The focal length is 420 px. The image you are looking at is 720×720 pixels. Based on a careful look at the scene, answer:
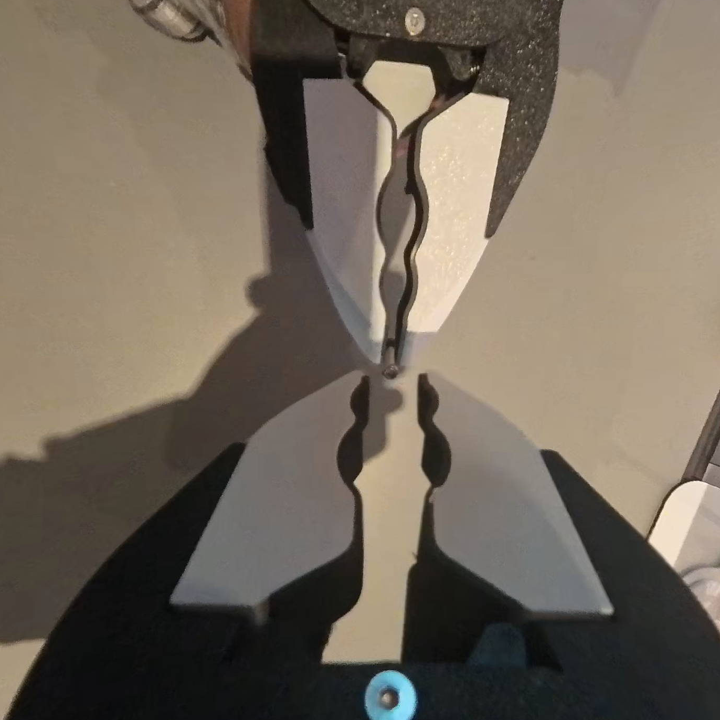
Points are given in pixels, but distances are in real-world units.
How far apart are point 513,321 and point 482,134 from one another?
0.20 metres

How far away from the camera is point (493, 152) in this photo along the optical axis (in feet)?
0.47

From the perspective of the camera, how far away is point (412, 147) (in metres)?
0.14

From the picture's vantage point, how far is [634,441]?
33.4 centimetres

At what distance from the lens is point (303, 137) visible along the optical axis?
14.0 centimetres

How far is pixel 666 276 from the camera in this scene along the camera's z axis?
0.33 meters

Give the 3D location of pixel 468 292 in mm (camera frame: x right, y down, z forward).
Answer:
(82, -47, 307)

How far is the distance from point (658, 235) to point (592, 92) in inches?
4.51

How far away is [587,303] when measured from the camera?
320 millimetres

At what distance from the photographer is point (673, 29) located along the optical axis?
1.030 ft

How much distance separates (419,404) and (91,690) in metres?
0.10

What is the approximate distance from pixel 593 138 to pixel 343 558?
0.36 metres

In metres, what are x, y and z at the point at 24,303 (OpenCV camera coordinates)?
(-0.194, -0.030, 0.273)

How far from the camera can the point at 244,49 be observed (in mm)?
189

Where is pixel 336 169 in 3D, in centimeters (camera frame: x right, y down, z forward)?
(-0.6, -5.8, 14.3)

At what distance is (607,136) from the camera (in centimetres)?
31.3
